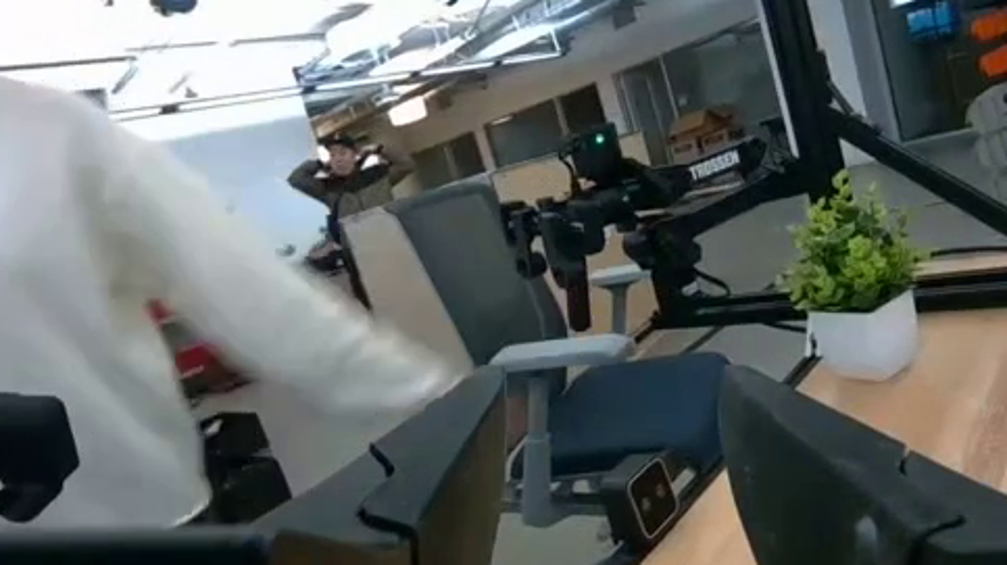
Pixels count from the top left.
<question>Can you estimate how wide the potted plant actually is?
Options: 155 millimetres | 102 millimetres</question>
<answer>102 millimetres</answer>
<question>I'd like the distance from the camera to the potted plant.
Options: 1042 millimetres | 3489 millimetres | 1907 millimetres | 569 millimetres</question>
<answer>569 millimetres</answer>
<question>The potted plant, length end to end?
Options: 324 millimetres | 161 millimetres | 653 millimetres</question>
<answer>161 millimetres</answer>
